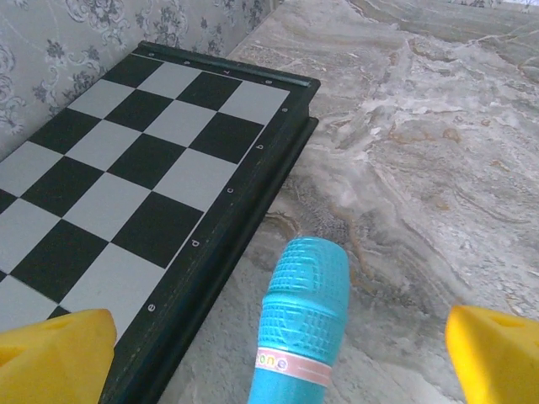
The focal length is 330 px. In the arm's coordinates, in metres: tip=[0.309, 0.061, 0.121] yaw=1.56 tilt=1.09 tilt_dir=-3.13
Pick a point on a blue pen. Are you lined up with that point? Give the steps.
Blue pen: pixel (303, 323)
Where the gripper would land if lowered vertically: (284, 371)
Offset right in the image ≈ 0.009 m
Offset up in the image ≈ 0.019 m
Image right, in the arm's axes = (cos(yaw), sin(yaw)) = (cos(1.56), sin(1.56)) = (0.011, 1.000)
Image up, in the arm's axes = (-sin(yaw), cos(yaw)) = (-1.000, 0.011)
Move = offset right · image right + offset up · image up = 0.009 · (0.011, 1.000) + 0.019 · (-1.000, 0.011) = (-0.019, 0.009) m
Target = tip + move = (0.309, 0.061) + (-0.019, 0.009) = (0.290, 0.070) m
Distance to move = √((-0.019)² + 0.009²) = 0.021 m
Lined up (within 0.02 m)? 0.021 ≥ 0.02, so no
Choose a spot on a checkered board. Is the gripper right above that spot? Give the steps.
Checkered board: pixel (127, 186)
Where the gripper would land if lowered vertically: (284, 371)
Offset right in the image ≈ -0.099 m
Offset up in the image ≈ 0.107 m
Image right, in the arm's axes = (cos(yaw), sin(yaw)) = (cos(1.56), sin(1.56)) = (0.011, 1.000)
Image up, in the arm's axes = (-sin(yaw), cos(yaw)) = (-1.000, 0.011)
Move = offset right · image right + offset up · image up = -0.099 · (0.011, 1.000) + 0.107 · (-1.000, 0.011) = (-0.108, -0.098) m
Target = tip + move = (0.309, 0.061) + (-0.108, -0.098) = (0.201, -0.037) m
Distance to move = √((-0.108)² + (-0.098)²) = 0.146 m
Lined up (within 0.02 m)? 0.146 ≥ 0.02, so no
